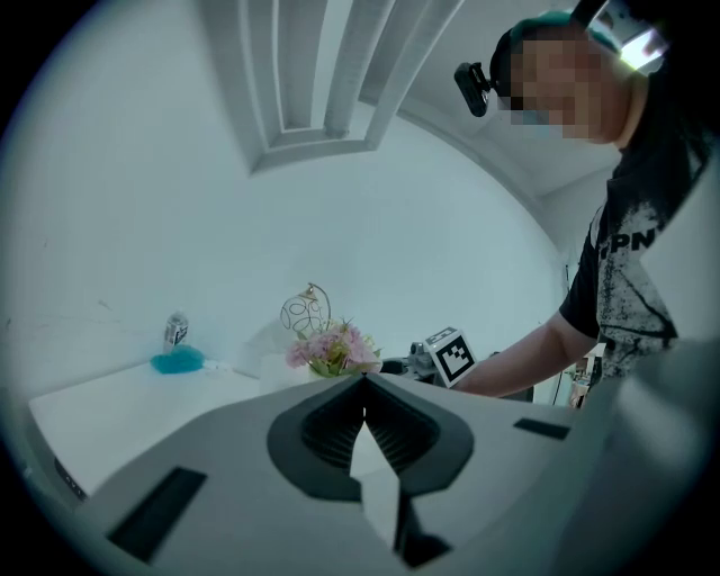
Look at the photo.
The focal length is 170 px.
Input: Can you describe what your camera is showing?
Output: A fisheye view past a gripper shows a white table with pink flowers, a can and a blue item by a pale wall, while a person in a dark printed T-shirt stands on the right reaching toward a device with a black-and-white marker.
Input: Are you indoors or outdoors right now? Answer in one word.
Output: Indoors
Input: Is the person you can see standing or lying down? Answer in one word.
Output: Standing
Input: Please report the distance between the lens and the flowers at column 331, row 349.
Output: 21.2 cm
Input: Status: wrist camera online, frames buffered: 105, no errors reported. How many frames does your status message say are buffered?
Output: 105 frames
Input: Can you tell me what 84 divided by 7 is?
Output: 84 divided by 7 is 12.
